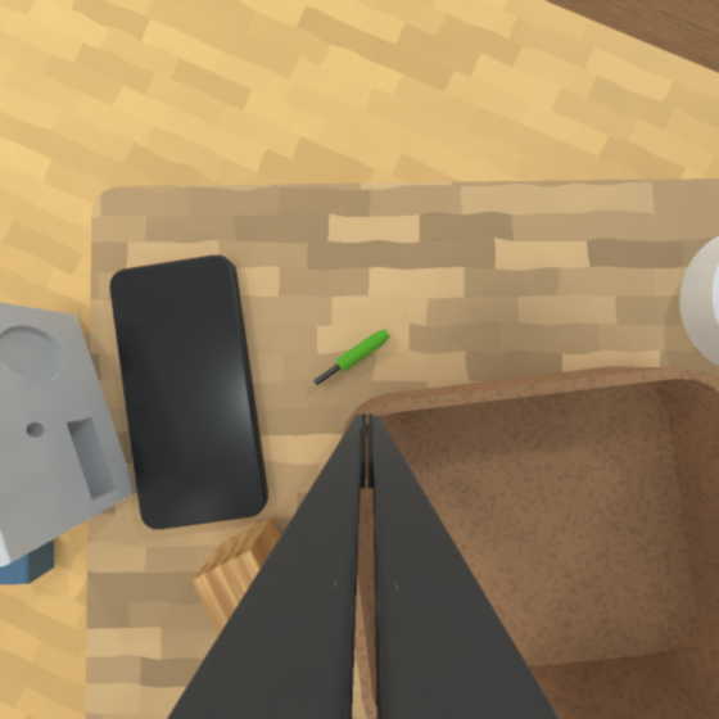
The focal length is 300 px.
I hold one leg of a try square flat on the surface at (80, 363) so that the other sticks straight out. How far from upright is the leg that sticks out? ~90 degrees.
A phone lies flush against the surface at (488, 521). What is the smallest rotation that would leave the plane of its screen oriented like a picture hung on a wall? ~90 degrees.
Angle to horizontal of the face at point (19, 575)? ~2 degrees.
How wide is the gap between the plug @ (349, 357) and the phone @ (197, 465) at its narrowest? ~0.04 meters.
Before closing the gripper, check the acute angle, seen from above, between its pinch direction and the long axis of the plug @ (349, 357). ~35 degrees.
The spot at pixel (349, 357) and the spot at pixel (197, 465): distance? ~0.11 meters.
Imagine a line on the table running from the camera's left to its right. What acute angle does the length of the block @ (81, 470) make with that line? ~71 degrees.
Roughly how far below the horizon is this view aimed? ~89 degrees.
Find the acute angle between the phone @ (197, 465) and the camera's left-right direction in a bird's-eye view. ~82 degrees.
